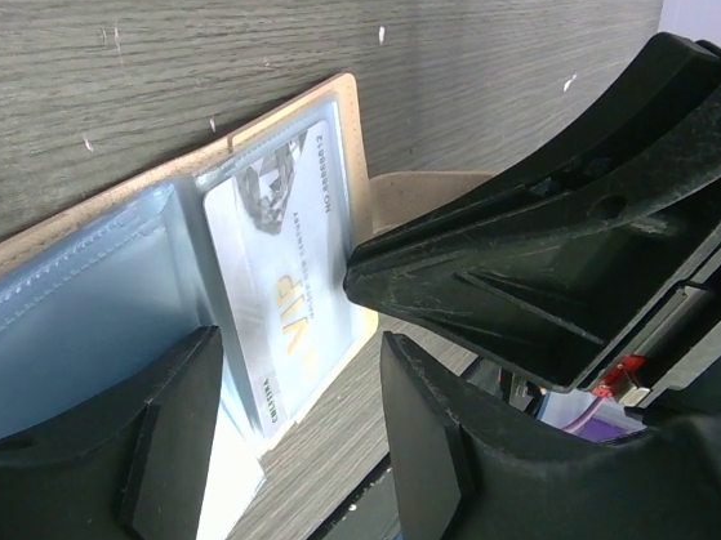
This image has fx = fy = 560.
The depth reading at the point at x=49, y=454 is 6.4 cm.
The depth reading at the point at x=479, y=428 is 8.2 cm.
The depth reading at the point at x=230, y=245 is 14.1 cm.
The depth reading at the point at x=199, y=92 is 13.2 cm.
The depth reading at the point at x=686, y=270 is 15.6 cm.
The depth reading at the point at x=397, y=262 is 17.6 cm.
